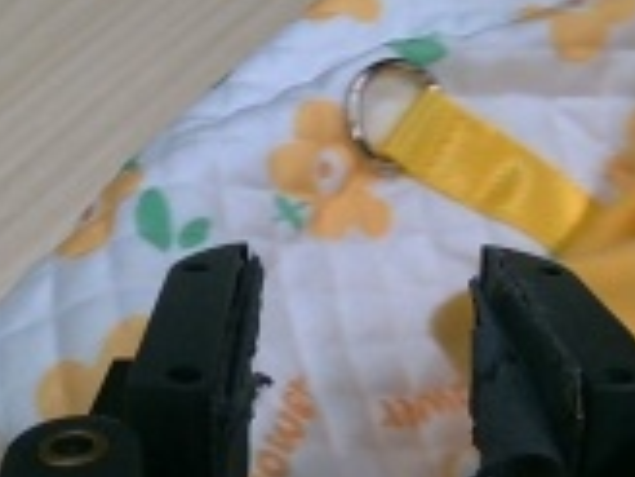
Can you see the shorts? Nope
